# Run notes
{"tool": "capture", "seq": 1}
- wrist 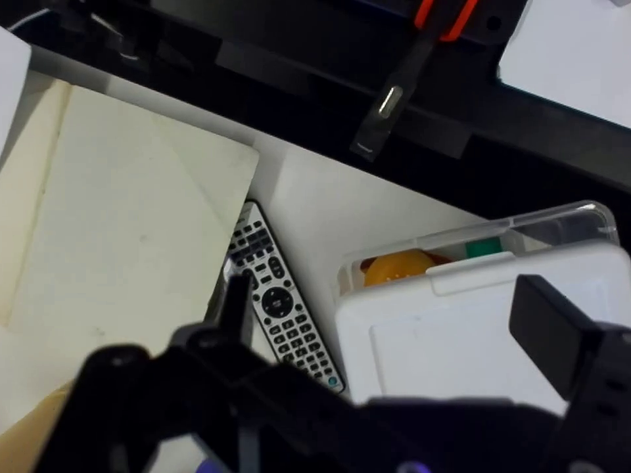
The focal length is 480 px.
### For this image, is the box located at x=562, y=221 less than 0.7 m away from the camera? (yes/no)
Yes

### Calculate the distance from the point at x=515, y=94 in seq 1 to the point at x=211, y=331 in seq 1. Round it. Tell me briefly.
About 0.26 m, straight-line.

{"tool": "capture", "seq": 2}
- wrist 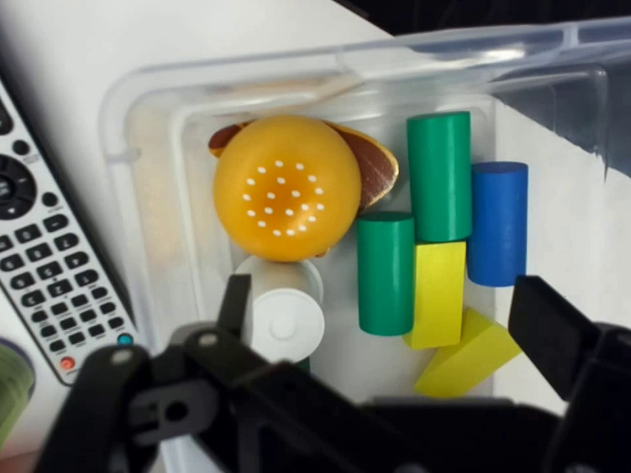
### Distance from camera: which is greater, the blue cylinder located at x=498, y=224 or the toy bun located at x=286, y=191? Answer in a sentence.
The blue cylinder is deeper.

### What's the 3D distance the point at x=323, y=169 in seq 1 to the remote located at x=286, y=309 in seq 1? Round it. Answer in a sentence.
The distance is about 0.14 m.

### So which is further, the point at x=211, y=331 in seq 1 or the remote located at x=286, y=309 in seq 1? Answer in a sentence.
I think the remote located at x=286, y=309 in seq 1.

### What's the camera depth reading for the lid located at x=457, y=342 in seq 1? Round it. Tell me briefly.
Maybe 0.35 m.

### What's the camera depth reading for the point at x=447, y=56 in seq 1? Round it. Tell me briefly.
Looks like 0.30 m.

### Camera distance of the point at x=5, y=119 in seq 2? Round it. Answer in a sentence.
The point at x=5, y=119 in seq 2 sits about 0.19 m away.

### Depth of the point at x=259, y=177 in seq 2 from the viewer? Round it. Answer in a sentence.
I'd estimate 0.21 m.

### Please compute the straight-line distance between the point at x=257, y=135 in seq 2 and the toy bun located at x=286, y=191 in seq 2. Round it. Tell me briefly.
About 0.03 m apart.

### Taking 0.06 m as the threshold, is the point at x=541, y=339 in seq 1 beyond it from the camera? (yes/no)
Yes

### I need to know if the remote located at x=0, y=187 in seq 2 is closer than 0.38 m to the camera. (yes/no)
Yes

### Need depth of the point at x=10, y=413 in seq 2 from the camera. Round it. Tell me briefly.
0.22 m.

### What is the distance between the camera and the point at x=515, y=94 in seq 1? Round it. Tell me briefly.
Maybe 0.30 m.

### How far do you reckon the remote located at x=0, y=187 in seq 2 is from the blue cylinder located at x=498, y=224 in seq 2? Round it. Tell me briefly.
About 0.23 m apart.

